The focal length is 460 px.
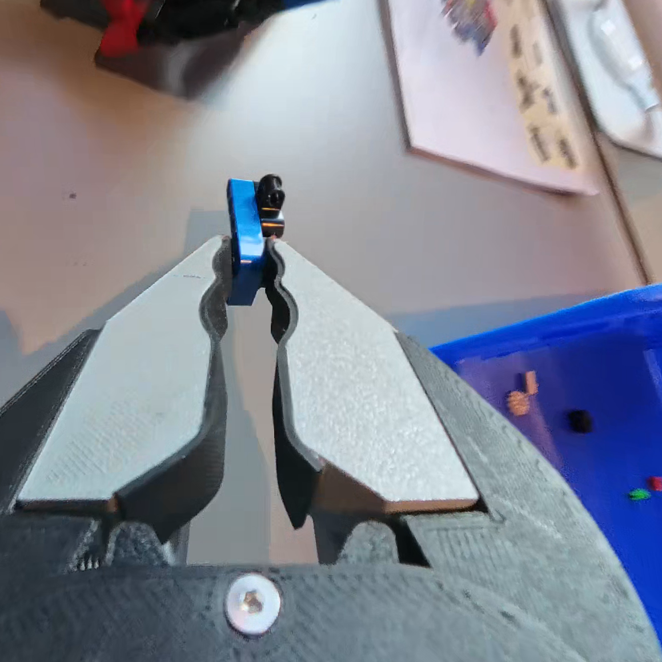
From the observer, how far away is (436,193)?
0.900 feet

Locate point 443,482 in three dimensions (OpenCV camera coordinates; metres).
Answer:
(0.015, 0.021, 0.073)

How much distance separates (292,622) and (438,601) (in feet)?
0.053

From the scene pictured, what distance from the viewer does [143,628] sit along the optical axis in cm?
4.8

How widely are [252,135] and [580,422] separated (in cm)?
24.1

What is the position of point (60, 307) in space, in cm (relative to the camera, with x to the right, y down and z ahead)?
(-8.8, -0.8, 13.6)

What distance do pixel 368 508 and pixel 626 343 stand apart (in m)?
0.360

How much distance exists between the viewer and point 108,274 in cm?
14.7

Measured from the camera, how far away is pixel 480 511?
7.1 cm

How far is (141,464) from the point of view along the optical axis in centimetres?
6.7

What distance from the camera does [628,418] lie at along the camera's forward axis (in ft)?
1.135

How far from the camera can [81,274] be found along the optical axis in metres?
0.142

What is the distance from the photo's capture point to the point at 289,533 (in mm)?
176

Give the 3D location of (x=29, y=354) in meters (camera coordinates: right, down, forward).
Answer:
(-0.093, 0.007, 0.128)

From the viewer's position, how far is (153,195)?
6.40 inches

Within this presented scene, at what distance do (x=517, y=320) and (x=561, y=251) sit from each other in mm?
86
